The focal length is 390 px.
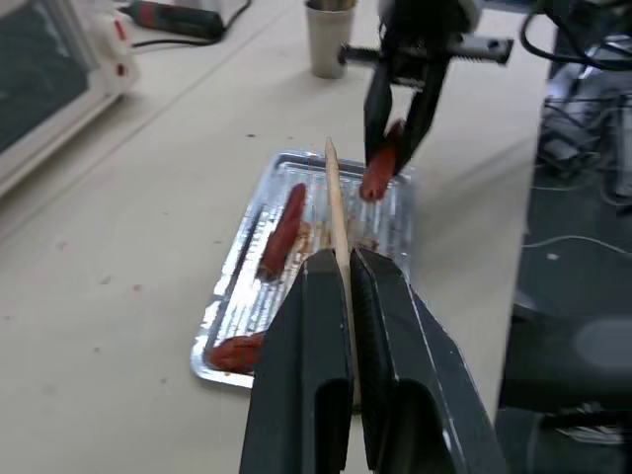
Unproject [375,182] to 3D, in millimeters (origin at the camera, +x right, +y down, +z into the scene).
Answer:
(40, -36, 244)

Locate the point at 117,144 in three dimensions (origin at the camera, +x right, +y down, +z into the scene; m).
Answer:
(-0.212, -0.103, 0.416)

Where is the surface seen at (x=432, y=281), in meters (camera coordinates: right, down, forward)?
(0.093, 0.033, 0.300)

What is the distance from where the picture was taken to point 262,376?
0.061m

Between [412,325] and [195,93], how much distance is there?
0.489 meters

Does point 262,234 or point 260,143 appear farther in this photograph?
point 260,143

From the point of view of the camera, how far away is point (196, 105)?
0.464 m

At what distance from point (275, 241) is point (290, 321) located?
23.5 centimetres

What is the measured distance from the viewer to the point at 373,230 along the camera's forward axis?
1.071ft

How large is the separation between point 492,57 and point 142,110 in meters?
0.385

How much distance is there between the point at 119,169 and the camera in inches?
15.52

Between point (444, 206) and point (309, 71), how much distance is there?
27.9 cm

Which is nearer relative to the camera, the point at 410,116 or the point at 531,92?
the point at 410,116

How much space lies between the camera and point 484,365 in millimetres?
261

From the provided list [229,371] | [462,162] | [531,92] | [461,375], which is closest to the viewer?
[461,375]

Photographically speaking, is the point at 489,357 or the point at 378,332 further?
the point at 489,357

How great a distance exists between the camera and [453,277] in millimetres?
303

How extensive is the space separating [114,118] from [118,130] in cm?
2.7

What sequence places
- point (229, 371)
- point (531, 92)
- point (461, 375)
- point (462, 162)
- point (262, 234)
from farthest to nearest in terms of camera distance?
point (531, 92)
point (462, 162)
point (262, 234)
point (229, 371)
point (461, 375)

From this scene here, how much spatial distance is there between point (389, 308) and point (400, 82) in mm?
233

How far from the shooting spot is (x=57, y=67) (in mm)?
350

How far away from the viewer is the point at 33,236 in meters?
0.340

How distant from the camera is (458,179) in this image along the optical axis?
373 millimetres
